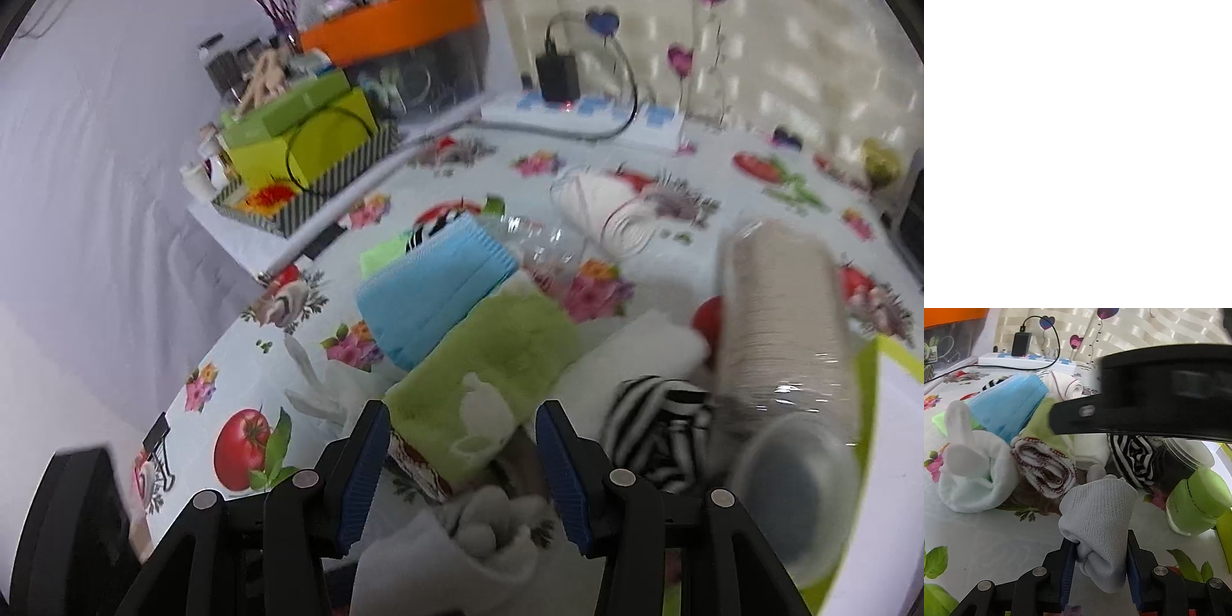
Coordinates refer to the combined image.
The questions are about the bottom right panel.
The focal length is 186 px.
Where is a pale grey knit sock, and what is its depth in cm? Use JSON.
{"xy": [1098, 521], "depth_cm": 9.7}
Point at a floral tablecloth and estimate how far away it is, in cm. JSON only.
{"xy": [983, 539], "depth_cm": 11.6}
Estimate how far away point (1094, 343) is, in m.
0.428
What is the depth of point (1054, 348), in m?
0.430
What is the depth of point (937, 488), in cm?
12.2
